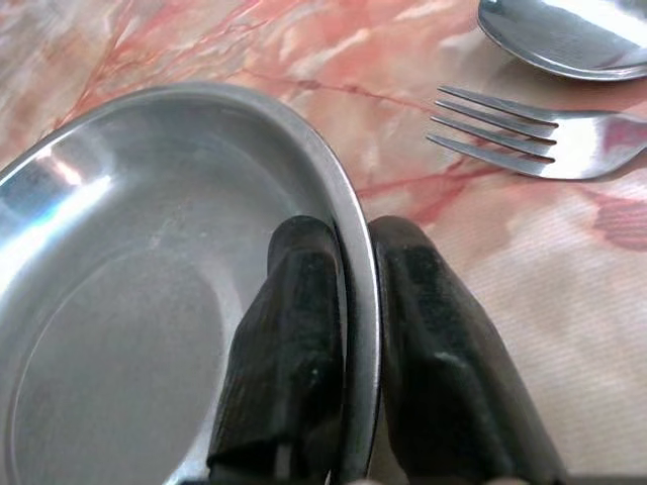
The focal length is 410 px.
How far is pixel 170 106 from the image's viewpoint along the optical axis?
0.15 meters

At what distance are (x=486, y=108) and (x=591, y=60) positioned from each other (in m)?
0.03

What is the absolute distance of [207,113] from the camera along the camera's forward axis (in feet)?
0.47

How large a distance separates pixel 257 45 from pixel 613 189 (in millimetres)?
166

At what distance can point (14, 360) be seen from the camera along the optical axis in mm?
151

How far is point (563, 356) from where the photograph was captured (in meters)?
0.09

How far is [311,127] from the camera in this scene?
119 millimetres

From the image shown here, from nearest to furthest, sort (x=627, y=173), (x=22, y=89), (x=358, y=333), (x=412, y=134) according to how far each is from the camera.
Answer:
(x=358, y=333)
(x=627, y=173)
(x=412, y=134)
(x=22, y=89)

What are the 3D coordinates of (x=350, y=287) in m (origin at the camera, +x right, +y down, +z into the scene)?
(0.006, 0.010, 0.083)

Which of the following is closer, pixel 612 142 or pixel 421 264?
pixel 421 264

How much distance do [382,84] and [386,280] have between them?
0.10 metres

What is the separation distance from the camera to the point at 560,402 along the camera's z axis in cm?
8.1

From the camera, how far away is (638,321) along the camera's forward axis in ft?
0.27

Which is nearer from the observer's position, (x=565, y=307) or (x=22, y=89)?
(x=565, y=307)

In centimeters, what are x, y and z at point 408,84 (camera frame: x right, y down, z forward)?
(3.1, -5.5, 14.2)

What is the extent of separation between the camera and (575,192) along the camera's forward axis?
0.327 ft

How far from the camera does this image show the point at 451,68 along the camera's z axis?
137 millimetres

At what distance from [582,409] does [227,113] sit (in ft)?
0.42

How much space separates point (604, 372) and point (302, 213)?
8.4cm

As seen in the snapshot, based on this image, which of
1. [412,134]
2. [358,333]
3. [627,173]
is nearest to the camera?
[358,333]

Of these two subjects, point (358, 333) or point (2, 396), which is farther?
point (2, 396)

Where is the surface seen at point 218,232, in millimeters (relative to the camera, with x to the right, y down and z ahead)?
(-36, -2, 140)

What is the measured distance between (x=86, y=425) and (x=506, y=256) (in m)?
0.13
